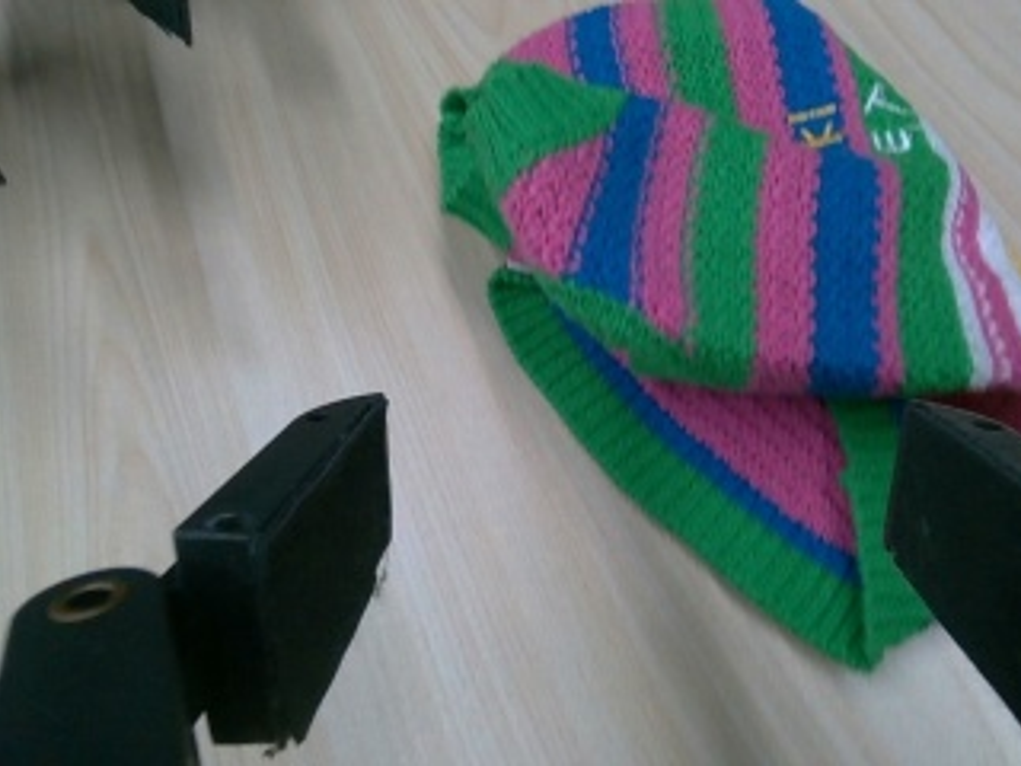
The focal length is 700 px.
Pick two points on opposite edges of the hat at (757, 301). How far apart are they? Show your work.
Physical span ≈ 12.5 cm
Opposite edges: (581, 443), (945, 152)
Apparent span = √((945 − 581)² + (443 − 152)²) = 466 px
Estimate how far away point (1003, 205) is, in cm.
19.9
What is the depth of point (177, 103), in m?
0.27
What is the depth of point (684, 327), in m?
0.16
